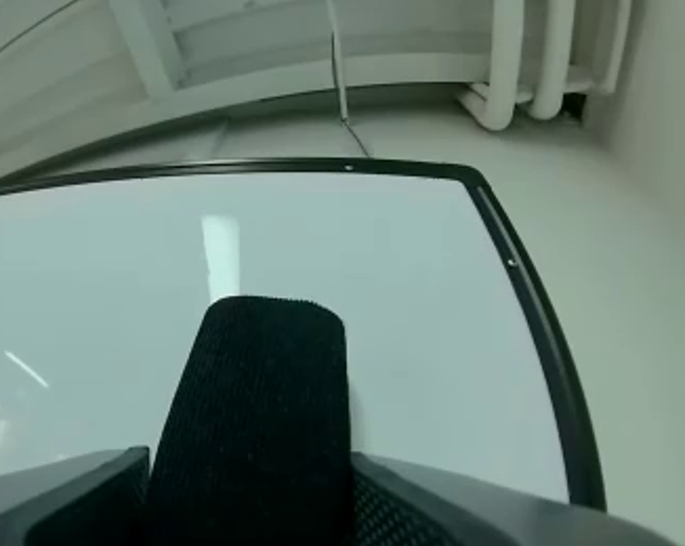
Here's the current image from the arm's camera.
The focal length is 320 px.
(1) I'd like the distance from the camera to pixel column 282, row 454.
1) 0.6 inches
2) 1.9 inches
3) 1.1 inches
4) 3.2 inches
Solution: 4)
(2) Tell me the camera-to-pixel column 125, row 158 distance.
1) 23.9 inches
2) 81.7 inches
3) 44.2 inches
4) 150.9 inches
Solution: 3)
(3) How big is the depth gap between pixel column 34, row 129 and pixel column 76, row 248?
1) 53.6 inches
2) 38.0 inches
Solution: 2)
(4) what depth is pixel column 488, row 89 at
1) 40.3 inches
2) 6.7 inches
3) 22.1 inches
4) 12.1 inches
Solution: 1)
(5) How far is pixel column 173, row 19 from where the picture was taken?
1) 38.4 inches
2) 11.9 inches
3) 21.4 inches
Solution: 1)
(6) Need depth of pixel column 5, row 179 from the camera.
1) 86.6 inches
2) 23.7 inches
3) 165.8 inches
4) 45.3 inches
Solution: 4)
